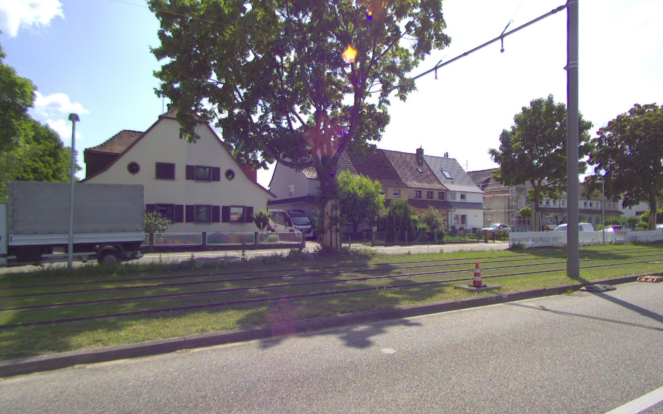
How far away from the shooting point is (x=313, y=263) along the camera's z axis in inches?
554

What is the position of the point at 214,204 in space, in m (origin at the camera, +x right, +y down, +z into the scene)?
(-8.67, -0.16, 28.53)

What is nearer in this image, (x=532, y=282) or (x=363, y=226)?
(x=532, y=282)

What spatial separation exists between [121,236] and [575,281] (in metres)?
13.6

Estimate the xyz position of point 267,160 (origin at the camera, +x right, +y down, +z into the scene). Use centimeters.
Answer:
(-384, -264, 2312)

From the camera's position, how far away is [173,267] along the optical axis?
12.2 meters

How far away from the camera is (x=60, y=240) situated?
12.0 metres

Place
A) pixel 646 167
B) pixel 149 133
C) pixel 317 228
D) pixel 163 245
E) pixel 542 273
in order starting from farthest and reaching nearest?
1. pixel 646 167
2. pixel 149 133
3. pixel 163 245
4. pixel 317 228
5. pixel 542 273

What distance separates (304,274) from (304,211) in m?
26.1

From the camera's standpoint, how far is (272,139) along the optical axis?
1668 centimetres

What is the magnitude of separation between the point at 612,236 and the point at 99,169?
37.4 m

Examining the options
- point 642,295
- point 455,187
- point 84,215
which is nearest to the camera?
point 642,295

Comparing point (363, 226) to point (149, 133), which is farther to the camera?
point (363, 226)

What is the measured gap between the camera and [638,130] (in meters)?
33.9

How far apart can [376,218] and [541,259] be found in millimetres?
21203

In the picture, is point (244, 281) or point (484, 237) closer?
point (244, 281)

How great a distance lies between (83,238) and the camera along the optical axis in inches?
487

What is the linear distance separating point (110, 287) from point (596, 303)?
406 inches

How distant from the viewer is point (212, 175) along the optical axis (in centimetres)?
2852

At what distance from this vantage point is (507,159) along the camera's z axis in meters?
26.0

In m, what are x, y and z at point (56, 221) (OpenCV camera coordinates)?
(-8.67, 0.42, 12.04)

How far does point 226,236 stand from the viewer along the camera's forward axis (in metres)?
27.6

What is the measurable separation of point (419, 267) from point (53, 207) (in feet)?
39.3
